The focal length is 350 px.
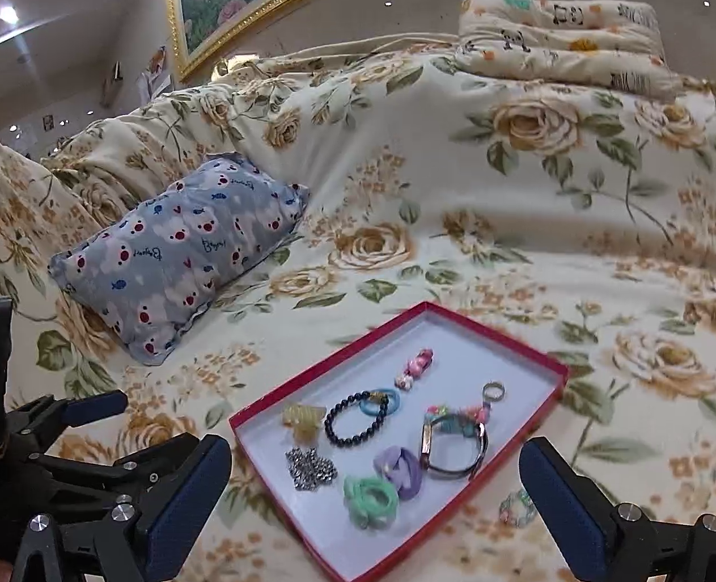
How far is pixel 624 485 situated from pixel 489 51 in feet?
2.425

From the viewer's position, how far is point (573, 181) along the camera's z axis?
497mm

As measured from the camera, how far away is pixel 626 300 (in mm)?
397

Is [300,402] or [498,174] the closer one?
[300,402]

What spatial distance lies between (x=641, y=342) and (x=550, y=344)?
12.6cm

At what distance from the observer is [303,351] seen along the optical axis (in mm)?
474

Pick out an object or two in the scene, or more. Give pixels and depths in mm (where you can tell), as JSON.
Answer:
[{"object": "red-rimmed tray", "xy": [546, 408], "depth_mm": 283}, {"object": "black bead bracelet", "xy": [351, 421]}, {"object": "folded cream blanket", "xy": [563, 39]}, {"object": "pastel bead bracelet", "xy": [516, 506]}, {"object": "blue bear-print pillow", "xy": [178, 254], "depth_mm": 618}, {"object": "watch", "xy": [456, 445], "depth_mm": 282}]

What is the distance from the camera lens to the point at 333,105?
0.733 m

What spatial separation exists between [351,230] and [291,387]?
1.418 feet

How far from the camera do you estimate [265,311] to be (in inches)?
24.41

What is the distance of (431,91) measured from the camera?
0.587 m

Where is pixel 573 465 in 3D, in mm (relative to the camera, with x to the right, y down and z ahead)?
(185, 143, 229)

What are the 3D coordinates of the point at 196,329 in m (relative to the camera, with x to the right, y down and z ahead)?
(-0.315, 0.068, 0.629)

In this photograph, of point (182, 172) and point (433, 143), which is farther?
point (182, 172)

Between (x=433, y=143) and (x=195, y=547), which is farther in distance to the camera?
(x=433, y=143)

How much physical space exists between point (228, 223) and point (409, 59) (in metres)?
0.532

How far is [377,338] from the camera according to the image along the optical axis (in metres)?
0.420

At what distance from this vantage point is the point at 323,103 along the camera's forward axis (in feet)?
2.471
